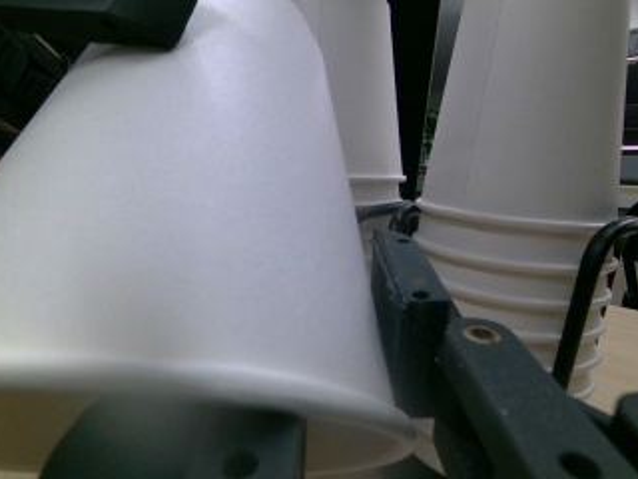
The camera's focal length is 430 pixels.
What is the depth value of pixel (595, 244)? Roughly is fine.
16 centimetres
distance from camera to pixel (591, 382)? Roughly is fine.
19 centimetres
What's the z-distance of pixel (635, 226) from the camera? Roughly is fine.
16 centimetres
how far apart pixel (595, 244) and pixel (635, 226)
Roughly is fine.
2 centimetres
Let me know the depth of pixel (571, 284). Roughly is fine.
17 centimetres
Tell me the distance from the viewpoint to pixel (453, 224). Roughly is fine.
18 centimetres
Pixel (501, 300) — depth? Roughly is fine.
17 centimetres
